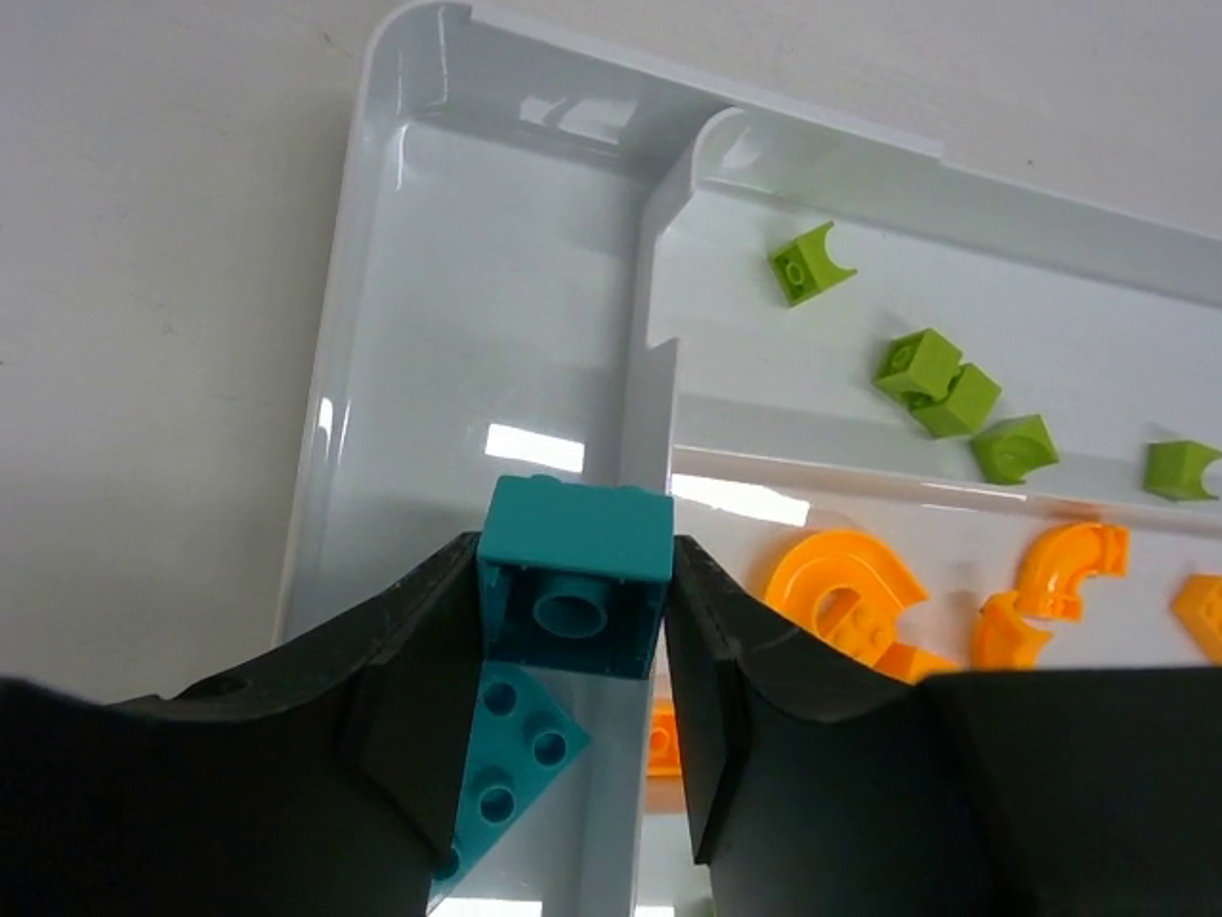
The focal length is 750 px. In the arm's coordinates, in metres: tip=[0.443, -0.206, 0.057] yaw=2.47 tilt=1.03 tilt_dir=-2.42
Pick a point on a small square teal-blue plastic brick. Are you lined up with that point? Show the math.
Small square teal-blue plastic brick: at (575, 558)
Going straight down, the gripper lands at: (585, 550)
Error right in the picture ≈ -0.007 m
Error up in the picture ≈ -0.002 m
Picture right, in the arm's axes = (cos(yaw), sin(yaw)) = (cos(2.47), sin(2.47)) = (-0.783, 0.622)
Picture up, in the arm's axes = (-sin(yaw), cos(yaw)) = (-0.622, -0.783)
Move = error right × picture right + error up × picture up = -0.007 × (-0.783, 0.622) + (-0.002) × (-0.622, -0.783) = (0.007, -0.003) m
Target = tip + move = (0.443, -0.206) + (0.007, -0.003) = (0.450, -0.209) m
Length of the move = √(0.007² + (-0.003)²) = 0.008 m
Lined up (within 0.02 m)? 0.008 < 0.02, so yes
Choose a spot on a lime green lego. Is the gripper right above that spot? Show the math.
Lime green lego: at (804, 268)
Going straight down, the gripper lands at: (585, 550)
Error right in the picture ≈ 0.066 m
Error up in the picture ≈ 0.074 m
Picture right, in the arm's axes = (cos(yaw), sin(yaw)) = (cos(2.47), sin(2.47)) = (-0.783, 0.622)
Picture up, in the arm's axes = (-sin(yaw), cos(yaw)) = (-0.622, -0.783)
Move = error right × picture right + error up × picture up = 0.066 × (-0.783, 0.622) + 0.074 × (-0.622, -0.783) = (-0.098, -0.017) m
Target = tip + move = (0.443, -0.206) + (-0.098, -0.017) = (0.345, -0.223) m
Length of the move = √((-0.098)² + (-0.017)²) = 0.099 m
Lined up (within 0.02 m)? 0.099 ≥ 0.02, so no
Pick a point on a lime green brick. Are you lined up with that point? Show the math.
Lime green brick: at (1016, 447)
Going straight down, the gripper lands at: (585, 550)
Error right in the picture ≈ 0.134 m
Error up in the picture ≈ 0.029 m
Picture right, in the arm's axes = (cos(yaw), sin(yaw)) = (cos(2.47), sin(2.47)) = (-0.783, 0.622)
Picture up, in the arm's axes = (-sin(yaw), cos(yaw)) = (-0.622, -0.783)
Move = error right × picture right + error up × picture up = 0.134 × (-0.783, 0.622) + 0.029 × (-0.622, -0.783) = (-0.123, 0.061) m
Target = tip + move = (0.443, -0.206) + (-0.123, 0.061) = (0.320, -0.145) m
Length of the move = √((-0.123)² + 0.061²) = 0.137 m
Lined up (within 0.02 m)? 0.137 ≥ 0.02, so no
